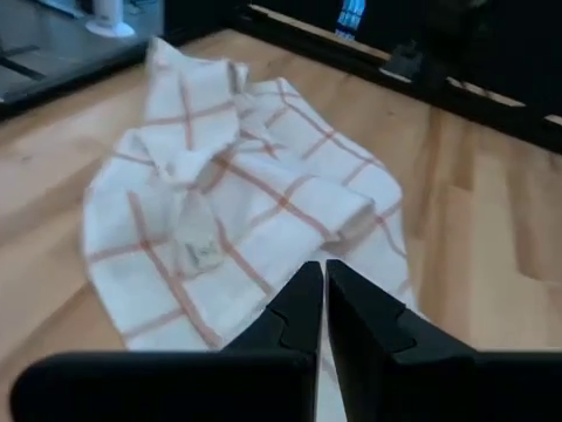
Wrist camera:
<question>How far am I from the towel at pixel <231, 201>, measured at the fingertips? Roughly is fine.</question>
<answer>About 24 centimeters straight-line.</answer>
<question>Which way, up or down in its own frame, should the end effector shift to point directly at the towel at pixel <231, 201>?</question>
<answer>Shift down.</answer>
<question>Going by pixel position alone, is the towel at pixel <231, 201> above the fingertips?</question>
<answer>Yes.</answer>
